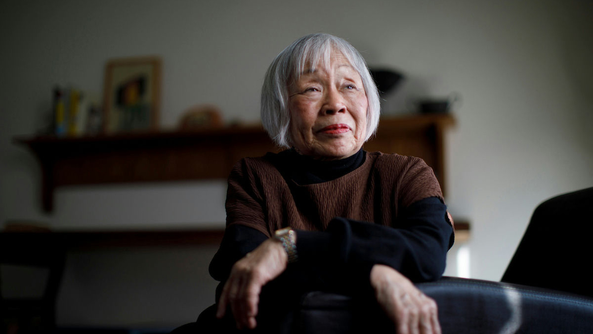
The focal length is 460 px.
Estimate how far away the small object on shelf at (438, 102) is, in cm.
279.1
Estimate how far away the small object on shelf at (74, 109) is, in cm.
333.2
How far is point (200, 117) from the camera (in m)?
3.277
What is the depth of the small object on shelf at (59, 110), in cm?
331.4
